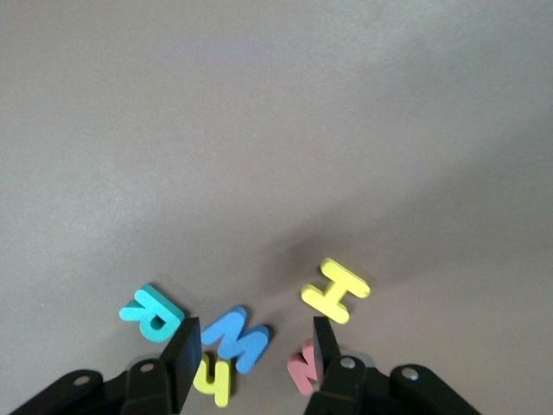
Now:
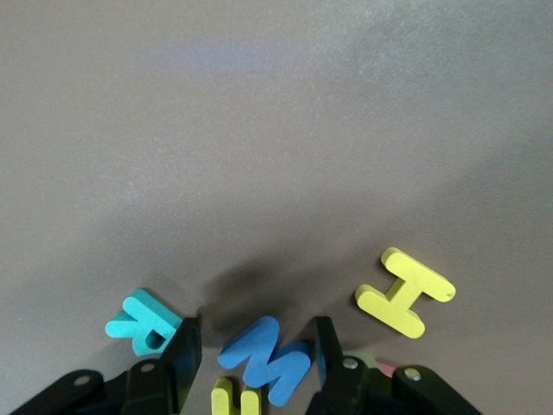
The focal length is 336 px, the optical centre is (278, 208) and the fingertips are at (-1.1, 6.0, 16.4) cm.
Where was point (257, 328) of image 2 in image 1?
[230, 313]
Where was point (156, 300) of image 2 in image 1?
[159, 292]
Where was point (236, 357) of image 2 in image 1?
[213, 335]
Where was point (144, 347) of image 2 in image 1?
[149, 329]
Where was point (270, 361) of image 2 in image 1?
[238, 339]
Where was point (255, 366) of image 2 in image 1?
[227, 342]
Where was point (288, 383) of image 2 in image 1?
[251, 356]
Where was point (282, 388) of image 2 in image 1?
[246, 360]
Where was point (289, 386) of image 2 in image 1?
[252, 358]
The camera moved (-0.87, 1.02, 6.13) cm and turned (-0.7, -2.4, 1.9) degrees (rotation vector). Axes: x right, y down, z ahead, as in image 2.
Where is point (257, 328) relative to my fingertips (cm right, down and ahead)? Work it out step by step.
Same point in image 1: (230, 313)
Lens distortion: small
Without the rotation = (230, 313) rotated by (0.7, 2.4, -1.9) degrees = (248, 309)
Shift in y = 309 - 328 = -19 px
Pixels from centre = 309 - 208 = 101 px
Depth = (focal length * move down - pixels from centre * move ahead) / shift = (336 * 1.02 - 101 * 6.13) / (-19) = (342.72 - 619.13) / (-19) = -276.41 / (-19) = 14.5 cm
Right of the camera = (x - centre x) * depth / focal length = (257 - 278) * 14.5 / 336 = -0.9 cm
Down from the camera = (y - centre y) * depth / focal length = (328 - 208) * 14.5 / 336 = 5.2 cm
From the fingertips = (right, down, depth) - fingertips = (-0.9, 5.2, 14.5) - (-1.1, 6.0, 16.4) = (0.2, -0.8, -1.9) cm
Between the fingers? maybe
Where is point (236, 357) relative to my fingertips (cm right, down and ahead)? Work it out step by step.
Same point in image 1: (213, 335)
Lens distortion: small
Without the rotation = (213, 335) rotated by (0.7, 2.4, -1.9) degrees = (232, 331)
Shift in y = 331 - 357 = -26 px
Pixels from centre = 331 - 208 = 123 px
Depth = (focal length * move down - pixels from centre * move ahead) / shift = (336 * 1.02 - 123 * 6.13) / (-26) = (342.72 - 753.99) / (-26) = -411.27 / (-26) = 15.8 cm
Right of the camera = (x - centre x) * depth / focal length = (236 - 278) * 15.8 / 336 = -2.0 cm
Down from the camera = (y - centre y) * depth / focal length = (357 - 208) * 15.8 / 336 = 7.0 cm
From the fingertips = (right, down, depth) - fingertips = (-2.0, 7.0, 15.8) - (-1.1, 6.0, 16.4) = (-0.9, 1.0, -0.6) cm
Between the fingers? yes
